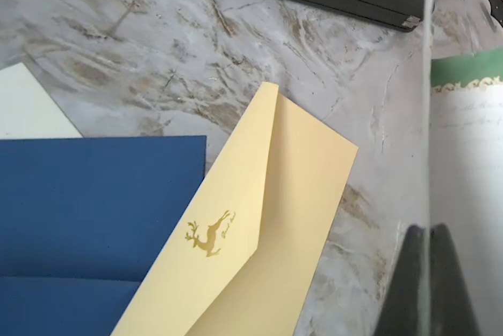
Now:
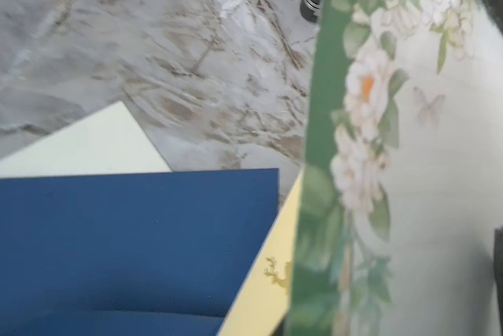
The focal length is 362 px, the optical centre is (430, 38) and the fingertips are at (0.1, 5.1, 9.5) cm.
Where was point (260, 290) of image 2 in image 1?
[179, 253]
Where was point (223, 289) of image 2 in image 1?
[141, 254]
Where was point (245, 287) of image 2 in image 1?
[164, 251]
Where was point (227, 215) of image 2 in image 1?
[146, 182]
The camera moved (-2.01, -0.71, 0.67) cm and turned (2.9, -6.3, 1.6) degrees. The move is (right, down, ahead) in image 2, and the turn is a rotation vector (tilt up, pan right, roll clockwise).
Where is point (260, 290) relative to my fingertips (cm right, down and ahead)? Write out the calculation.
Match in image 1: (179, 253)
Lens distortion: small
With the camera's turn undone = (179, 253) rotated by (-2.9, 6.3, -1.6) degrees = (233, 269)
Parallax in x = 233 - 260 = -27 px
Pixels from centre = 233 - 430 = -197 px
Depth = (focal length * move right - pixels from centre * move ahead) / parallax = (362 * (-2.01) - (-197) * 0.67) / (-27) = (-727.62 - (-131.99)) / (-27) = -595.63 / (-27) = 22.1 cm
Right of the camera ≈ -10.4 cm
Down from the camera ≈ 14.3 cm
Offset = (right, down, depth) - fingertips = (-10.4, 14.3, 22.1) - (0.1, 5.1, 9.5) = (-10.5, 9.2, 12.6) cm
Between the fingers? no
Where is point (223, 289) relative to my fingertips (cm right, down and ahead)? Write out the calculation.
Match in image 1: (141, 254)
Lens distortion: small
With the camera's turn undone = (141, 254) rotated by (-2.9, 6.3, -1.6) degrees = (199, 269)
Parallax in x = 199 - 223 = -24 px
Pixels from centre = 199 - 430 = -231 px
Depth = (focal length * move right - pixels from centre * move ahead) / parallax = (362 * (-2.01) - (-231) * 0.67) / (-24) = (-727.62 - (-154.77)) / (-24) = -572.85 / (-24) = 23.9 cm
Right of the camera ≈ -13.7 cm
Down from the camera ≈ 15.5 cm
Offset = (right, down, depth) - fingertips = (-13.7, 15.5, 23.9) - (0.1, 5.1, 9.5) = (-13.8, 10.4, 14.4) cm
Between the fingers? no
